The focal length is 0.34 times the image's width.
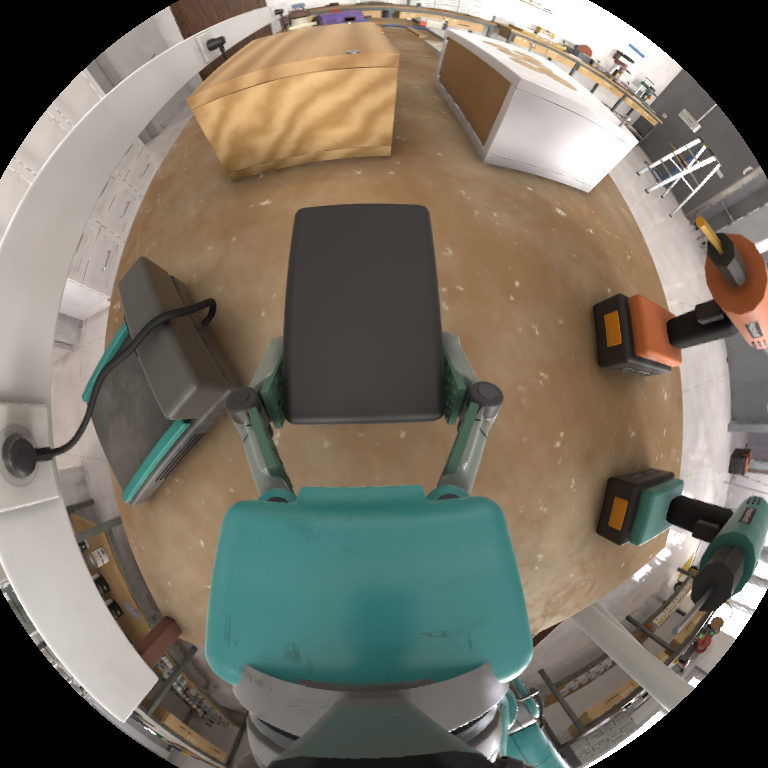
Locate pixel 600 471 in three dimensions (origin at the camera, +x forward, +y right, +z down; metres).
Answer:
(0.214, 0.245, 0.099)

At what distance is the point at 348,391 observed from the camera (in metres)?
0.110

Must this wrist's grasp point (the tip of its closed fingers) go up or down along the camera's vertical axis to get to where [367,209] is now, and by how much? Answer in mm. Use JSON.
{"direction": "up", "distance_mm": 77}

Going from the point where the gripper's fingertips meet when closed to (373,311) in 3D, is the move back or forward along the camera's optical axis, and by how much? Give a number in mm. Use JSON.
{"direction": "back", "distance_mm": 24}

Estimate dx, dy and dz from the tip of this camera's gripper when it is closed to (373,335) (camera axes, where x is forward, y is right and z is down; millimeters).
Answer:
(-24, 6, -8)

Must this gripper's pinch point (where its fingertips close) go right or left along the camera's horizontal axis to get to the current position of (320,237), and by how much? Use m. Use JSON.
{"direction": "left", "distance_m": 0.020}

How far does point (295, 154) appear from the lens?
0.680ft

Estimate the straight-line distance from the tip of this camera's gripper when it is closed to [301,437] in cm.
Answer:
10.6

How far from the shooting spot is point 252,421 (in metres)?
0.087

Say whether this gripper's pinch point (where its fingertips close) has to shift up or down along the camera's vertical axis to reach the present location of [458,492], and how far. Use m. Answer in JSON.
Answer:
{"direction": "down", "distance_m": 0.043}

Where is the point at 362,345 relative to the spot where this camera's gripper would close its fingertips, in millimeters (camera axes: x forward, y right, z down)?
(-25, 1, -4)

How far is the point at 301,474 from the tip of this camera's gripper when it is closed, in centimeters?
12.5

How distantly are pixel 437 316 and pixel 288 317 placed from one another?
67mm

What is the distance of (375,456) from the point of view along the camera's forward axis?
206 mm

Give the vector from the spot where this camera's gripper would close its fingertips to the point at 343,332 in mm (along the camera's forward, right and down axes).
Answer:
(-25, -7, -10)

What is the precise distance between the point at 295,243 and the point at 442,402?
0.104 m

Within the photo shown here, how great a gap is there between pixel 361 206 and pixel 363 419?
0.107 meters

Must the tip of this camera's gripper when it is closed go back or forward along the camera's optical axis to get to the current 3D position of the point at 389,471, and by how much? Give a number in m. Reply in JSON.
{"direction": "forward", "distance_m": 0.070}

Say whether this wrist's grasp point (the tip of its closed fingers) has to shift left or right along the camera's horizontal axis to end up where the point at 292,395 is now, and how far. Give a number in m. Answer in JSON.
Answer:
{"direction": "left", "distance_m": 0.029}

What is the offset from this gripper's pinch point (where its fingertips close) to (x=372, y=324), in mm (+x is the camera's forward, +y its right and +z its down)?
(-24, 6, -13)
